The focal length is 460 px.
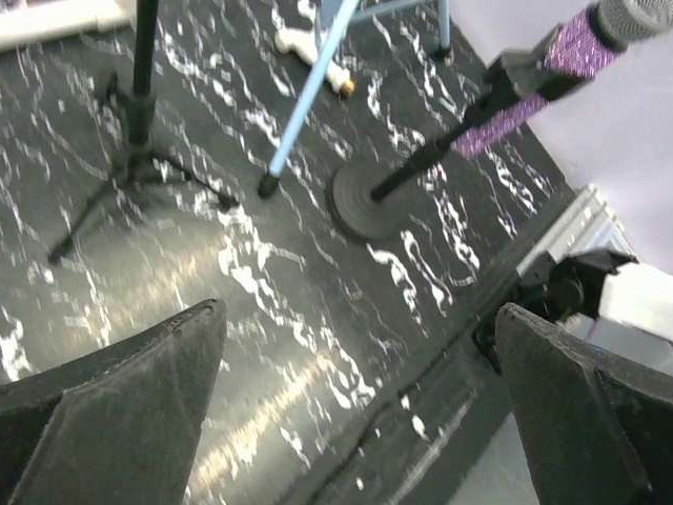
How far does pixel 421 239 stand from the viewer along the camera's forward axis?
571 mm

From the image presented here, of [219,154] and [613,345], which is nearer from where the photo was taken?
[219,154]

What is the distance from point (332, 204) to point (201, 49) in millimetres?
224

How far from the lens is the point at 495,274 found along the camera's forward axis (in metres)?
0.611

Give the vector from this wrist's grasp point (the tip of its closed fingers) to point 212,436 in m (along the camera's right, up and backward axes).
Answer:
(-0.119, -0.147, -0.267)

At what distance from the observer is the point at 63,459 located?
0.073m

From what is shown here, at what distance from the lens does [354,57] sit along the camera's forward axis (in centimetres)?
60.6

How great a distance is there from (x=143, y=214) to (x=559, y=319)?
46.8cm

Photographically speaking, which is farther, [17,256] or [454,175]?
[454,175]

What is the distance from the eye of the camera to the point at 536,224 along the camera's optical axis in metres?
0.672

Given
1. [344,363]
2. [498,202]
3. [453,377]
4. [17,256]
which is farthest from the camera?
[498,202]

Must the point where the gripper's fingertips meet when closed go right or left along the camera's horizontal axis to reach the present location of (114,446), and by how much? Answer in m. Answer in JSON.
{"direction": "left", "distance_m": 0.049}

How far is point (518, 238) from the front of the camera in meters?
0.648

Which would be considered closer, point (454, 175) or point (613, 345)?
point (454, 175)

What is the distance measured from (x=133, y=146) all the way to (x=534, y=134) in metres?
0.615

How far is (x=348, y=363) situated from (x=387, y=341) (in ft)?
0.181

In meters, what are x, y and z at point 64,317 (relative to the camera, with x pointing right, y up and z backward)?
(-0.228, -0.054, -0.395)

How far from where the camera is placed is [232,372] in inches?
17.22

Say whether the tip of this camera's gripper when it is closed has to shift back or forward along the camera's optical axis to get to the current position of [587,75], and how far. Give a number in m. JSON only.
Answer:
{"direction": "forward", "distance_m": 0.167}

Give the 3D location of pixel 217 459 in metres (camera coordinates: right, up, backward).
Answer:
(-0.106, -0.186, -0.412)

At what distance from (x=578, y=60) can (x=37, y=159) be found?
1.486 ft

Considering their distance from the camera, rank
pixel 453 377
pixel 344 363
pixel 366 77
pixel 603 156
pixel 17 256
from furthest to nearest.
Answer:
pixel 603 156 → pixel 366 77 → pixel 453 377 → pixel 344 363 → pixel 17 256

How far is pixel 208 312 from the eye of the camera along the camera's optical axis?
5.46 inches

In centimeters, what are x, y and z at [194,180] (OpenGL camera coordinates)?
(-14.3, 7.3, -47.1)

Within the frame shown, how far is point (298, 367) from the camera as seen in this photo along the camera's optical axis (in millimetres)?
464

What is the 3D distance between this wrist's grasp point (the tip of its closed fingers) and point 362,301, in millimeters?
368

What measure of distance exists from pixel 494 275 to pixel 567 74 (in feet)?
1.109
